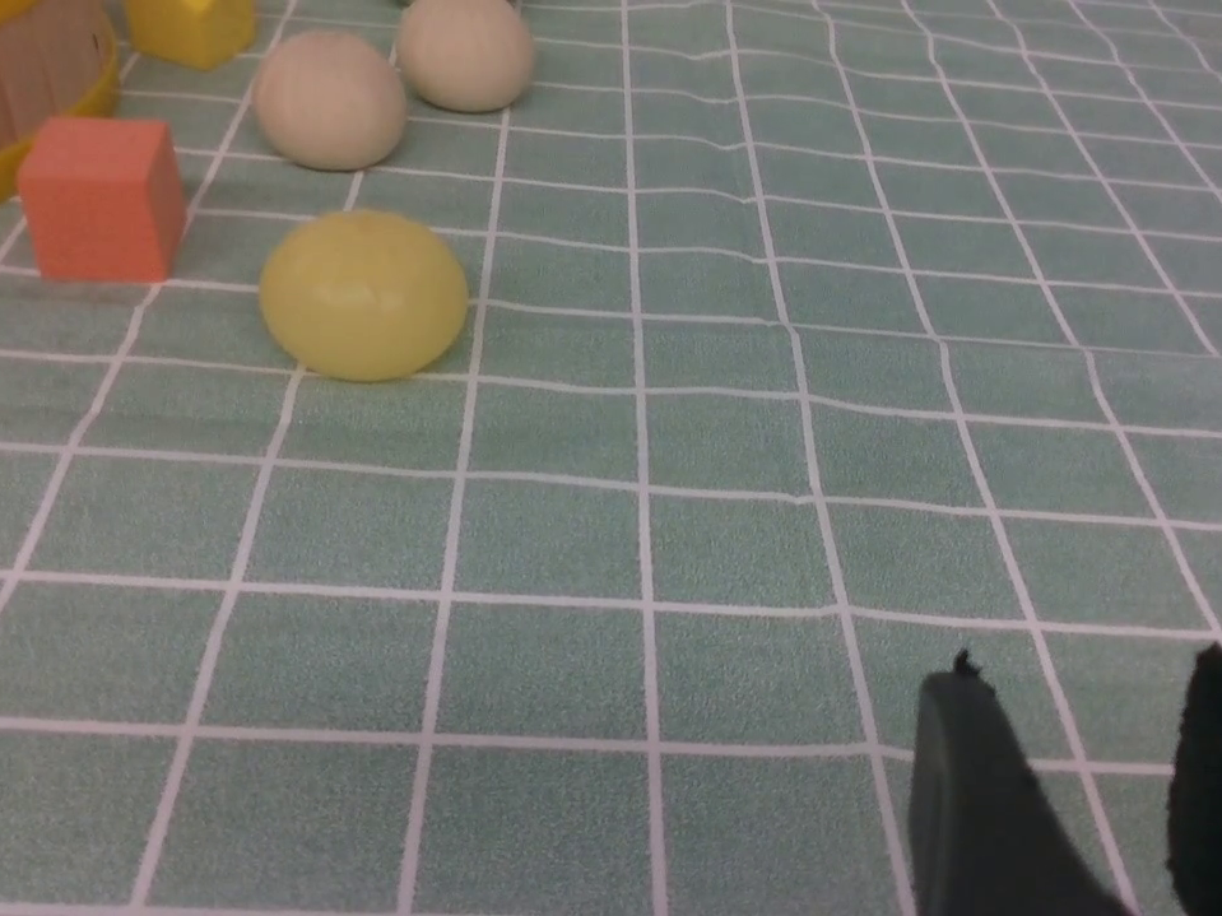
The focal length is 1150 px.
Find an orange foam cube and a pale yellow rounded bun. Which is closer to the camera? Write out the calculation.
Orange foam cube: pixel (101, 182), depth ~ 32.6 cm
Pale yellow rounded bun: pixel (328, 91), depth ~ 39.2 cm
Comparison: 32.6 < 39.2
Closer: orange foam cube
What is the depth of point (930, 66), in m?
0.512
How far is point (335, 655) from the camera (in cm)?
25.6
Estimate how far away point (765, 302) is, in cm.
37.1
